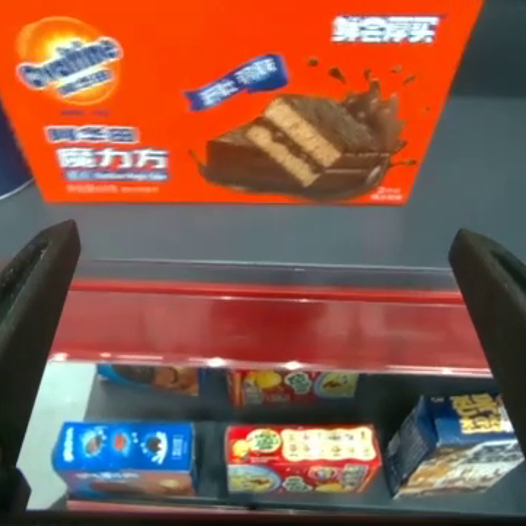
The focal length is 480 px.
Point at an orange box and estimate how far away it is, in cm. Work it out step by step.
Position in the image: (241, 101)
Endpoints: (3, 102), (443, 102)
Span in pixels = 443 − 3 = 440 px
Physical span ≈ 17.7 cm
Distance from the camera = focal length × physical span ÷ span in pixels = 480 × 17.7 ÷ 440 = 19.3 cm
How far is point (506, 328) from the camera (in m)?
0.103
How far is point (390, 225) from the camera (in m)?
0.224
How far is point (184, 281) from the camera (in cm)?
21.3
